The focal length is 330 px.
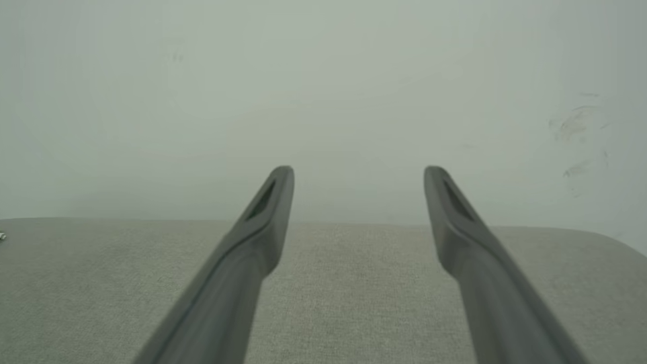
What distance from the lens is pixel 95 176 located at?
0.78 meters

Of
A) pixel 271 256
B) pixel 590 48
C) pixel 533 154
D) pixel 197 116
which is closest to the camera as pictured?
pixel 271 256

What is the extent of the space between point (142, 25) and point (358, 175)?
499 mm

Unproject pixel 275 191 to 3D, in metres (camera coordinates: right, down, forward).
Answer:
(-0.014, 0.003, 0.100)

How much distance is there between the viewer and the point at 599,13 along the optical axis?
465 millimetres

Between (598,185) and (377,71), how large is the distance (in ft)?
1.57

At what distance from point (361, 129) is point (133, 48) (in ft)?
1.53

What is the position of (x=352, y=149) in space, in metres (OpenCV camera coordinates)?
(0.057, -0.065, 0.637)

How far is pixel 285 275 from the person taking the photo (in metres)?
0.38

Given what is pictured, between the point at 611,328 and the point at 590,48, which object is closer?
the point at 611,328

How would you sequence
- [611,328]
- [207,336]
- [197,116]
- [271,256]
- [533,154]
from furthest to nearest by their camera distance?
[197,116] → [533,154] → [611,328] → [271,256] → [207,336]

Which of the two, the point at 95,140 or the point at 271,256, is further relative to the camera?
the point at 95,140

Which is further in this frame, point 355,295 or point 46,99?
point 46,99

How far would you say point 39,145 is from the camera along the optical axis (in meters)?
0.77

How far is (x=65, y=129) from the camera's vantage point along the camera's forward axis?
2.427 ft

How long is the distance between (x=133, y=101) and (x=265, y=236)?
0.72 metres

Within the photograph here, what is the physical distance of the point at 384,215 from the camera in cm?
68.2

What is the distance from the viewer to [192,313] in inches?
2.67

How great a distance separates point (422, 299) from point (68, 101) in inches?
31.37

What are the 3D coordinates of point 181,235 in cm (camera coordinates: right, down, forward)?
(-20.5, 7.6, 49.6)

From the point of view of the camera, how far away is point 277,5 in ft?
1.83

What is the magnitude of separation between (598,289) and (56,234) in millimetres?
727

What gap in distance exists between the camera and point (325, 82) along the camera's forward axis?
0.59 metres
